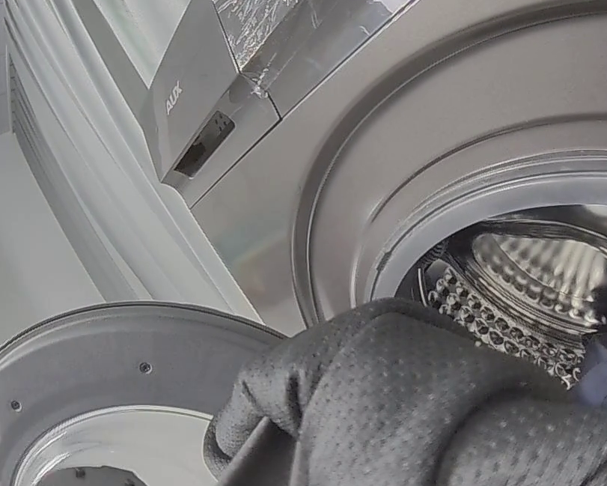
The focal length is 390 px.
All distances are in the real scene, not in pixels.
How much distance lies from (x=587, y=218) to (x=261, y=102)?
0.414 m

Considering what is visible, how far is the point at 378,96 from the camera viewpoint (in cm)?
19.5

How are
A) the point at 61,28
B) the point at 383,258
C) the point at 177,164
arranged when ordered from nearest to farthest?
the point at 383,258 → the point at 177,164 → the point at 61,28

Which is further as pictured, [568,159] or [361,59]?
[361,59]

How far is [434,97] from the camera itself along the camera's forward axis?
17.9 cm

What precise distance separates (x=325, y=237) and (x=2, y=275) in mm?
4350

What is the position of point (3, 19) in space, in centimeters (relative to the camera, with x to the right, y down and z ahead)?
(-248.6, -168.7, 235.4)

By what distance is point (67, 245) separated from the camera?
3.773 meters

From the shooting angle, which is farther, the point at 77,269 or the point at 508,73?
the point at 77,269

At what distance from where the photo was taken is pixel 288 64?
0.705 ft

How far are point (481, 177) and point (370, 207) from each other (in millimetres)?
83

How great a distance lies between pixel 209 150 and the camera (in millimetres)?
327

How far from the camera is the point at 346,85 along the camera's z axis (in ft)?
0.652

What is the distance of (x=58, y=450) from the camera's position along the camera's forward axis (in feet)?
0.972

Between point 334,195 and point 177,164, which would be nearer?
point 334,195

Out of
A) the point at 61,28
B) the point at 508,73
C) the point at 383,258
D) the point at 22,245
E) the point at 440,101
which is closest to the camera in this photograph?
the point at 508,73

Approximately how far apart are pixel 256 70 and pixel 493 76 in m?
0.144

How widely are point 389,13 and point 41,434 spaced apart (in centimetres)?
41.9

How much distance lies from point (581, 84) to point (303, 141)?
16.4 centimetres

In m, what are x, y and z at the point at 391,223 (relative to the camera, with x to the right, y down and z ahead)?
(0.056, -0.012, 0.246)

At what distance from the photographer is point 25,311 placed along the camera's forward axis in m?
3.417

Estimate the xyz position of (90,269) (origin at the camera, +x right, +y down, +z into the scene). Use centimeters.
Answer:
(-210.2, 30.9, 363.9)

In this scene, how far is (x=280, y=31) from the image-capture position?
7.81 inches
